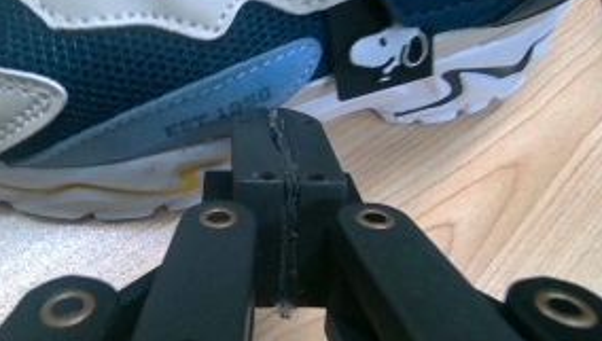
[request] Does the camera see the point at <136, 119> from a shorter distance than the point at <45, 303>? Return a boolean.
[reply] false
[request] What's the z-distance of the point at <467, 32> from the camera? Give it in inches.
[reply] 4.6 inches
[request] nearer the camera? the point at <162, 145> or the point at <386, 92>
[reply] the point at <162, 145>
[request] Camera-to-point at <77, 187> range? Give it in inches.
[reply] 4.0 inches
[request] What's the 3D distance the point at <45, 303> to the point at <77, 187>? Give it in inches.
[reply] 2.0 inches
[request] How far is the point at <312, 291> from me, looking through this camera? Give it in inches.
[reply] 3.4 inches
